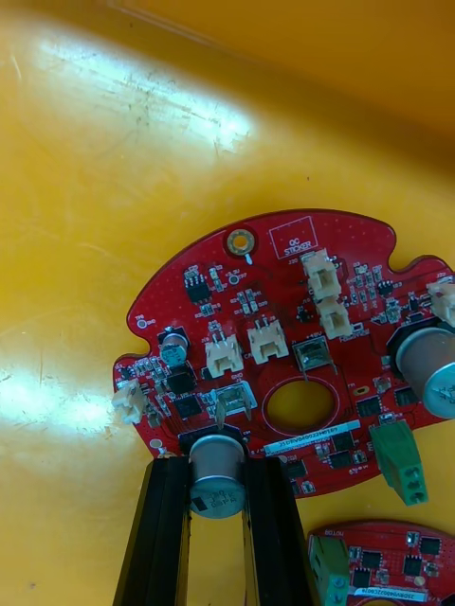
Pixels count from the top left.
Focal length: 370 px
the silver cylinder seen at 216,470 range from camera (metres):
0.10
the round red circuit board seen at 284,312 range from camera (metres):
0.10
the spot at 165,432 camera depth (metres):
0.11
camera range to the spot at 201,81 (metres):
0.09
camera range to the spot at 263,426 (metres):
0.11
d(the round red circuit board seen at 284,312, the silver cylinder seen at 216,470) (metres):
0.04
